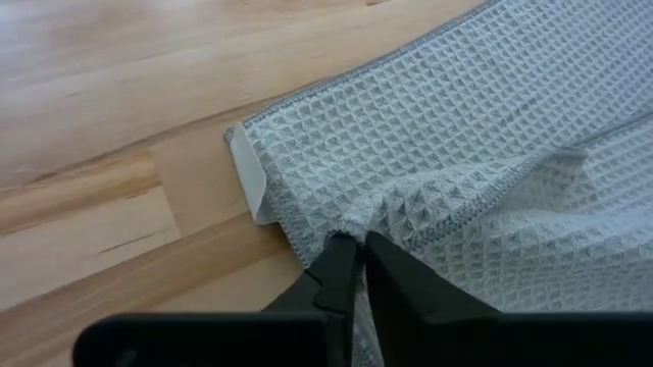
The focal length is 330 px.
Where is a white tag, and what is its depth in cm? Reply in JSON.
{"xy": [248, 184], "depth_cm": 14.6}
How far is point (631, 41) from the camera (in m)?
0.23
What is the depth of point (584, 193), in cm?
18.2
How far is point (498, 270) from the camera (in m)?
0.15
